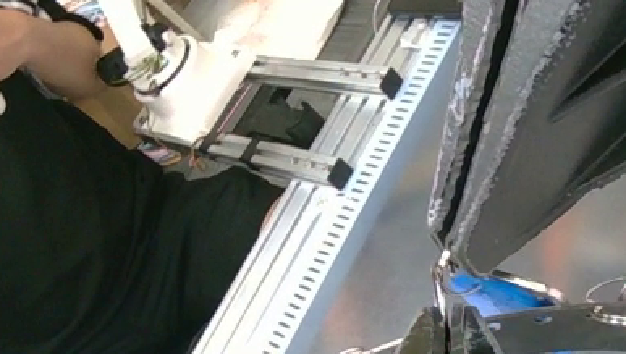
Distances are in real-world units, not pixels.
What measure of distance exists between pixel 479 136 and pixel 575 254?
0.48 meters

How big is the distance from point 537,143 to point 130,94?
1.04 m

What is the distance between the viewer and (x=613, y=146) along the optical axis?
14.0 cm

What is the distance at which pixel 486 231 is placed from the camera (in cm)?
13.5

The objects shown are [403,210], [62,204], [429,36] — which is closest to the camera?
[403,210]

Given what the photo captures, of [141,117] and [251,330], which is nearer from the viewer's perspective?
[251,330]

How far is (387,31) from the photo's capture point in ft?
2.96

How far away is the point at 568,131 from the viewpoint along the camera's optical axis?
131 millimetres

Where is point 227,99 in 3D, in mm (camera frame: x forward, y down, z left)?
(982, -101, 107)

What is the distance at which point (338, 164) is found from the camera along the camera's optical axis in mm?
790

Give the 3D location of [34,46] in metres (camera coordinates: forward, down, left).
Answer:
(0.936, -0.154, 0.325)

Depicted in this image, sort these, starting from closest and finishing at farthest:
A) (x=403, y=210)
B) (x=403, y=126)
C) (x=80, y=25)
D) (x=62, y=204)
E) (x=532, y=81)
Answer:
(x=532, y=81) < (x=403, y=210) < (x=403, y=126) < (x=62, y=204) < (x=80, y=25)

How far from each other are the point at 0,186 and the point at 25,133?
7.4cm

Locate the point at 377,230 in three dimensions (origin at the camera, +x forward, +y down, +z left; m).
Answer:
(0.734, 0.056, -0.070)

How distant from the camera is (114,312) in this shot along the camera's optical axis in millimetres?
1029

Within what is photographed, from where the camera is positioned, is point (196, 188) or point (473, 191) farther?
point (196, 188)

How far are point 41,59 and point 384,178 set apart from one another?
47.4cm

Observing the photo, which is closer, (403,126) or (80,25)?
(403,126)

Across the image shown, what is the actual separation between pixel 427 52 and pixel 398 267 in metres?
0.28

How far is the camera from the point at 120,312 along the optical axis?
1.04m

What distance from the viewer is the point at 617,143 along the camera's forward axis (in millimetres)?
140

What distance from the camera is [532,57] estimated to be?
117 millimetres

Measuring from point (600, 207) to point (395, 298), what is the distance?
0.21 metres
